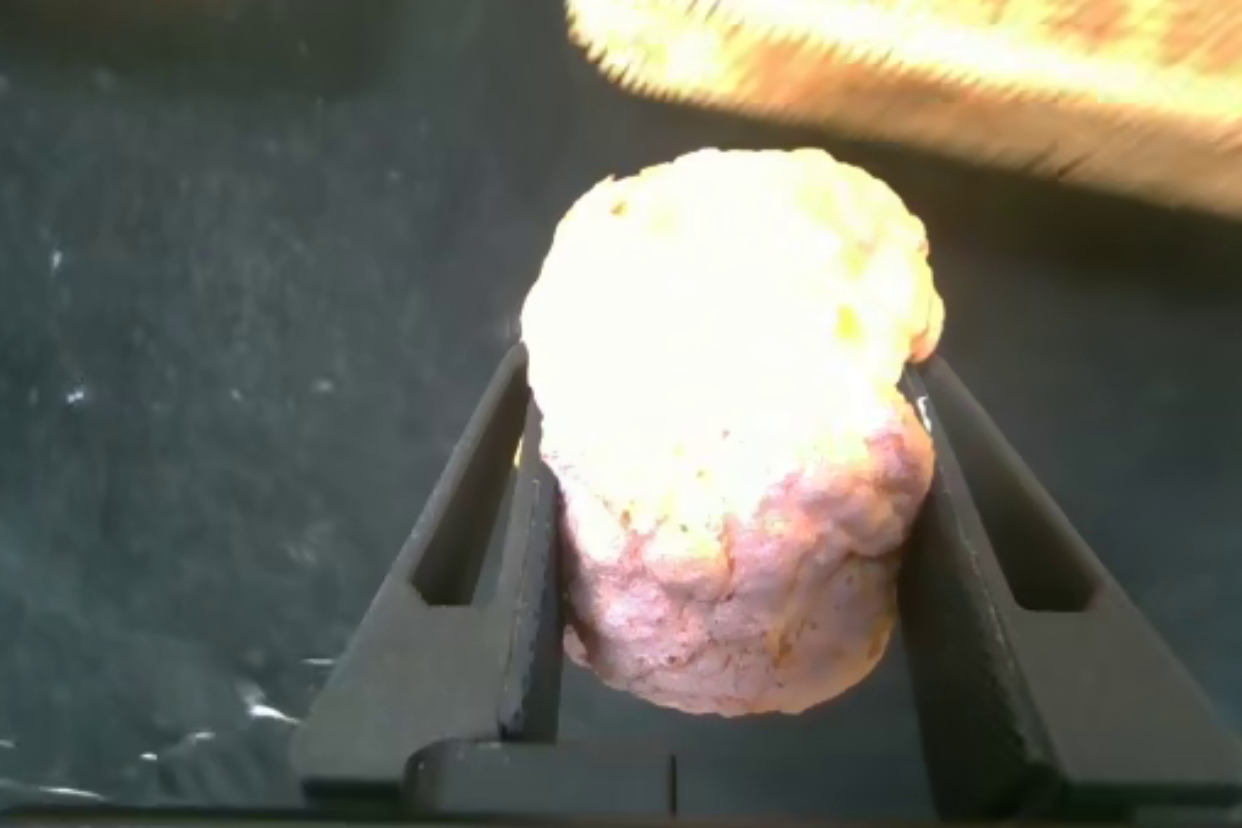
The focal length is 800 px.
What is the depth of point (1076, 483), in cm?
21.4
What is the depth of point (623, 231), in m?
0.094
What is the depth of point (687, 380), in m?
0.085
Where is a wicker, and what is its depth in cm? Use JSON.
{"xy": [1196, 77], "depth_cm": 13.7}
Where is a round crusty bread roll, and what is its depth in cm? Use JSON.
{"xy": [733, 309], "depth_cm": 8.8}
